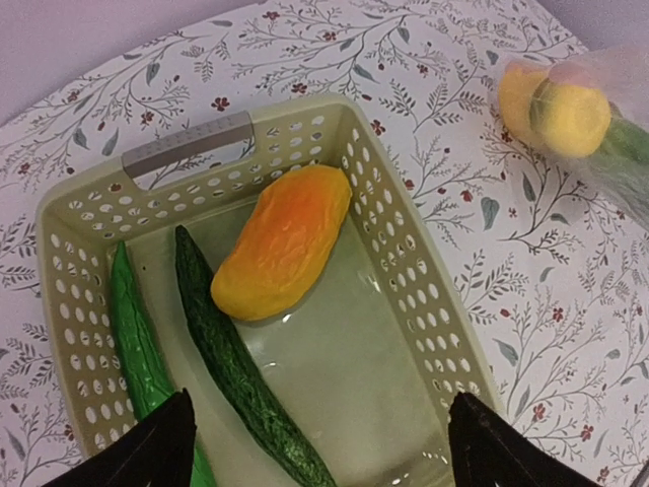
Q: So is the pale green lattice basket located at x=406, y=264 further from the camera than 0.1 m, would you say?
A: Yes
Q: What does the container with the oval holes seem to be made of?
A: Plastic
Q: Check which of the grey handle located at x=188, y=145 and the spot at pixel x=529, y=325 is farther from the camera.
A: The spot at pixel x=529, y=325
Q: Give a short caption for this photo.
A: Toy produce on a floral cloth
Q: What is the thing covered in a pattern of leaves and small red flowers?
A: A floral tablecloth or sheet
